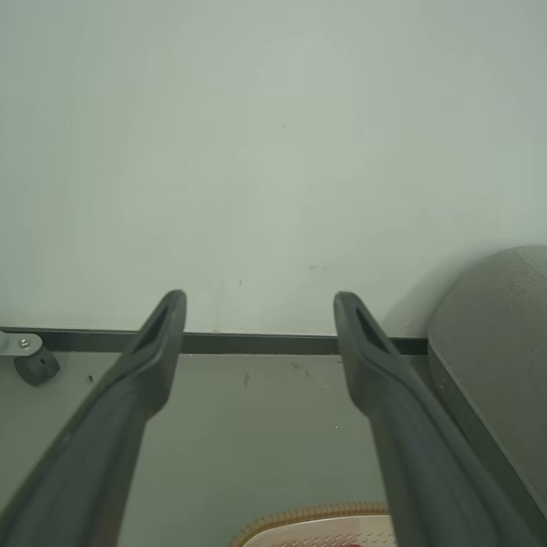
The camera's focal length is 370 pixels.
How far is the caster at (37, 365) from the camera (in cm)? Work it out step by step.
Actual size ~ 5.9 cm
Endpoints: (20, 375), (55, 357)
Size in pixels = sqrt((55 - 20)**2 + (375 - 357)**2) = 39 px
Distance from the camera = focal length * actual size / size in pixels = 370 * 5.9 / 39 = 56.0 cm
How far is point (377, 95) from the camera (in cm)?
47.0
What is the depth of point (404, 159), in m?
0.530
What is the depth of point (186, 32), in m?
0.396
